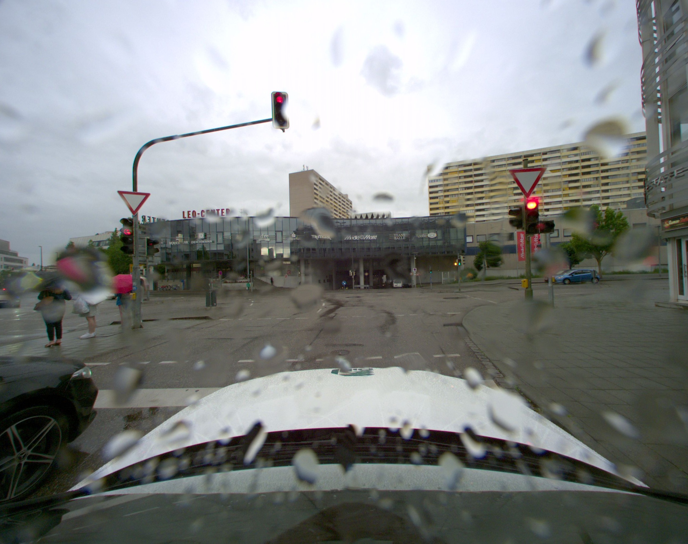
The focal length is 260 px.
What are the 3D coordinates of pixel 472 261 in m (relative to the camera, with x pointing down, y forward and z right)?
(-1.83, 51.66, 24.81)

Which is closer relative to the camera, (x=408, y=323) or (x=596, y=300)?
(x=408, y=323)

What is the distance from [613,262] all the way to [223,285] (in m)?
66.6

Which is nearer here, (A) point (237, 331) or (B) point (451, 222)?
(A) point (237, 331)

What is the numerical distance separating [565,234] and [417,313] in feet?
173

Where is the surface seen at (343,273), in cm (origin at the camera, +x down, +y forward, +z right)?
(68, 6827, -136)

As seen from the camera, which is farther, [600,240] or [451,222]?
[451,222]

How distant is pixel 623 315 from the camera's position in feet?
24.0

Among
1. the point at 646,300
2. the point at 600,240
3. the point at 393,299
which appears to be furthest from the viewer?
the point at 600,240

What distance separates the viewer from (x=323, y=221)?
150 ft

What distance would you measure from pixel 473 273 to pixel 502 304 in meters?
36.7

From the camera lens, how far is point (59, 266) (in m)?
67.2

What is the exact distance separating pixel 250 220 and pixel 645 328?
44.4 m

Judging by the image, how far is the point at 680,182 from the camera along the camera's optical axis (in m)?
8.64

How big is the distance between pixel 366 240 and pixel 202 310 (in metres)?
37.7

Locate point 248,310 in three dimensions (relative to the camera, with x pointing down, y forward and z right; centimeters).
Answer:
(189, 1229, -477)

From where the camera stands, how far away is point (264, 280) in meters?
47.9

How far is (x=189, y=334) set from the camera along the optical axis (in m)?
6.92

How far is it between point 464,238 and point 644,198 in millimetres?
36557

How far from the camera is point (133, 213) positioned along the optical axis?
312 inches

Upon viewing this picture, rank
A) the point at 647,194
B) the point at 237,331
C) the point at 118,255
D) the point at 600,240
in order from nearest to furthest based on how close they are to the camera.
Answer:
the point at 237,331
the point at 647,194
the point at 600,240
the point at 118,255

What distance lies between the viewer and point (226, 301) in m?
20.6

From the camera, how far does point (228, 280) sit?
142 feet
